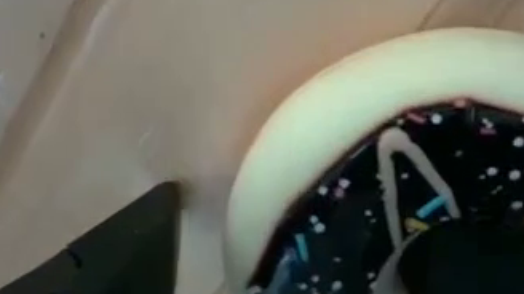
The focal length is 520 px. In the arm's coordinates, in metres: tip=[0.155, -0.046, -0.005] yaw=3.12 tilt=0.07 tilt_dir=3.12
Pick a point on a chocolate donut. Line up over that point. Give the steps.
Chocolate donut: pixel (457, 202)
Going straight down, the gripper lands at: (293, 210)
Gap right in the image ≈ 0.022 m
Gap up in the image ≈ 0.014 m
Image right, in the arm's axes = (cos(yaw), sin(yaw)) = (cos(3.12), sin(3.12)) = (-1.000, 0.022)
Image up, in the arm's axes = (-sin(yaw), cos(yaw)) = (-0.022, -1.000)
Move = gap right * image right + gap up * image up = 0.022 * (-1.000, 0.022) + 0.014 * (-0.022, -1.000) = (-0.022, -0.014) m
New position = tip + move = (0.155, -0.046) + (-0.022, -0.014) = (0.133, -0.060) m
Length of the move = sqrt((-0.022)^2 + (-0.014)^2) = 0.026 m
Lined up to begin with (within 0.02 m)? 0.026 >= 0.02, so no
